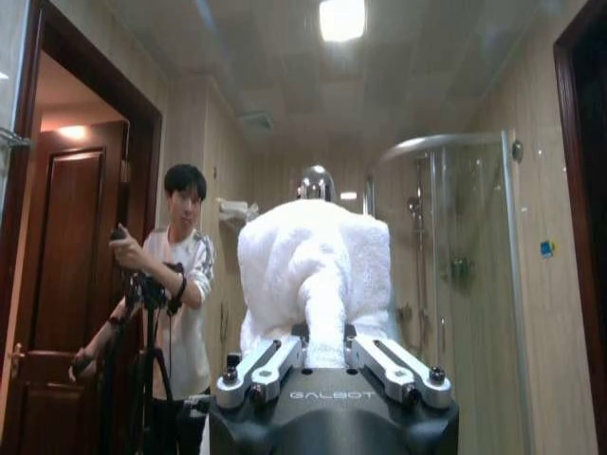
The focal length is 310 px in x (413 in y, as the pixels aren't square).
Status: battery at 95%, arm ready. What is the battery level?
95%
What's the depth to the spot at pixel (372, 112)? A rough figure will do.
8 ft
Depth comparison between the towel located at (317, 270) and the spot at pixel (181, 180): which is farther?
The spot at pixel (181, 180)
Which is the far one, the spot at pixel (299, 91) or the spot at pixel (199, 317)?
The spot at pixel (299, 91)
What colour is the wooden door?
Reddish brown
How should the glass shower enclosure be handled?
Gently, without knocking the glass
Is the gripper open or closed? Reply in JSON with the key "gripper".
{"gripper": "open"}
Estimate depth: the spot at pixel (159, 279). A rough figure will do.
4 ft
